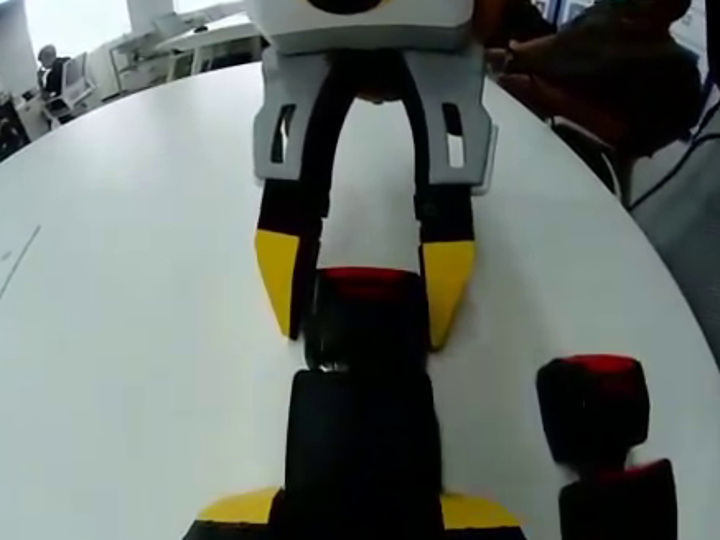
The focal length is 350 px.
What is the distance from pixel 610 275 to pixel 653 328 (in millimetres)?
48

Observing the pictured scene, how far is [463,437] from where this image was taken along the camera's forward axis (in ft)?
0.42

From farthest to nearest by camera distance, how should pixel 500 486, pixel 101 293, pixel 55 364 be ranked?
1. pixel 101 293
2. pixel 55 364
3. pixel 500 486

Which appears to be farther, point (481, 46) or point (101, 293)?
point (101, 293)

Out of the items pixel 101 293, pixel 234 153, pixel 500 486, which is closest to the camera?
pixel 500 486

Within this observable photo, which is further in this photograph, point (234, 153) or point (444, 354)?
point (234, 153)

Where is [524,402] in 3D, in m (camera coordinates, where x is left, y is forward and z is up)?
(-0.077, 0.139, -0.058)

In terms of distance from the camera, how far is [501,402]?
0.457 feet

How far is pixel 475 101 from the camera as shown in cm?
12.2

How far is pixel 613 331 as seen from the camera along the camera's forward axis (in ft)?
0.54

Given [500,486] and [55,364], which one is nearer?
[500,486]

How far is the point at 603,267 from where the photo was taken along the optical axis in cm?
20.1

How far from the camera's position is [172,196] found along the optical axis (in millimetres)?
247

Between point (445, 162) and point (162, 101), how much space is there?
0.52 metres

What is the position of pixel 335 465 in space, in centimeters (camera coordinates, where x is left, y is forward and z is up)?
(0.7, 9.1, -5.7)

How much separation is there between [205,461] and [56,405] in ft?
0.34

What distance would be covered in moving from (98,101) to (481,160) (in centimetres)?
482.4

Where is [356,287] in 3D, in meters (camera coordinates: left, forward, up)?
(0.001, 0.141, -0.007)

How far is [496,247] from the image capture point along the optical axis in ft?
0.68

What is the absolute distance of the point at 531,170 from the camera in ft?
0.92

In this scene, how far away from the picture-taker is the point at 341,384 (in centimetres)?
11.1

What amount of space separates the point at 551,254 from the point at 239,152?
0.26 m

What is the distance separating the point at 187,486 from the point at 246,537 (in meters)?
0.07
